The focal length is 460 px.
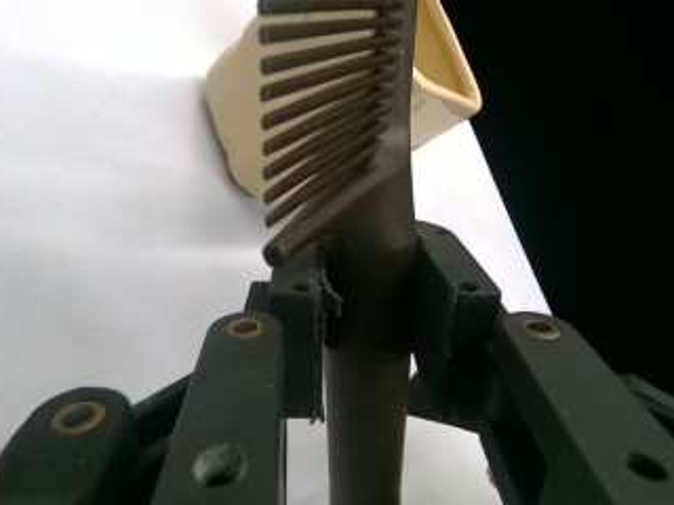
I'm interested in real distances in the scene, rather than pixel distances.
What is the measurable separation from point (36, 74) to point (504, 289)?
421mm

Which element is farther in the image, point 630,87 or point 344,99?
point 630,87

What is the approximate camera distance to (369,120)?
0.085 m

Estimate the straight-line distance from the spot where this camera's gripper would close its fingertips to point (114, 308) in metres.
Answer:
0.104

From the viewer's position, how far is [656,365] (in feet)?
3.218

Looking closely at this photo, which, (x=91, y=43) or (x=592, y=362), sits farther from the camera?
(x=91, y=43)

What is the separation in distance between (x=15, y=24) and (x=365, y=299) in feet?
0.629

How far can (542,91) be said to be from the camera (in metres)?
1.129

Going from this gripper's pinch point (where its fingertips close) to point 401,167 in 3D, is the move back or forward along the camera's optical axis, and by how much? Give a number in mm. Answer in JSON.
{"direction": "back", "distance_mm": 22}

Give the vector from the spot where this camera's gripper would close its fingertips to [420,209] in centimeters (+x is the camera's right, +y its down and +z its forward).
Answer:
(6.6, -3.9, 28.3)

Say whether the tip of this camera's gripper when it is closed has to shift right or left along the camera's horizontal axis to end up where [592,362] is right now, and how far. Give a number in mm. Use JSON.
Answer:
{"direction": "right", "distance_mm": 31}

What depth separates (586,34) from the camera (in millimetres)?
1058

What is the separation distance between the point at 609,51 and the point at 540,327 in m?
1.203

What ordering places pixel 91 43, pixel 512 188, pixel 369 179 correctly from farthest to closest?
pixel 512 188 > pixel 91 43 > pixel 369 179

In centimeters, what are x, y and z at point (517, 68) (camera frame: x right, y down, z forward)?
(45.0, -46.2, 116.4)

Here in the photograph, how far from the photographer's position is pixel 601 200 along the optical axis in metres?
1.045

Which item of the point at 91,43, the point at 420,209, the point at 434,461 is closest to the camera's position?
the point at 91,43

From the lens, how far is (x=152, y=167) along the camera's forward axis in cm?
20.3

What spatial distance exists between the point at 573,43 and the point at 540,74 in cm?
9.2

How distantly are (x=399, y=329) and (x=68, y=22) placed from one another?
20.7 centimetres

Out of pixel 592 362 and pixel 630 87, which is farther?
pixel 630 87

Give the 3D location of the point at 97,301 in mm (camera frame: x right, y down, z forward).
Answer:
(-87, 18, 162)

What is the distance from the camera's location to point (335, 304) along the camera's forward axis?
3.49 inches

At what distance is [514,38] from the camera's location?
1.165 meters

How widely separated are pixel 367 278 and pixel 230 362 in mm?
36

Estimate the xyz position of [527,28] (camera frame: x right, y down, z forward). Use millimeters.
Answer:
(468, -553, 1143)

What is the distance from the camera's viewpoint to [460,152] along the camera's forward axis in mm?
521
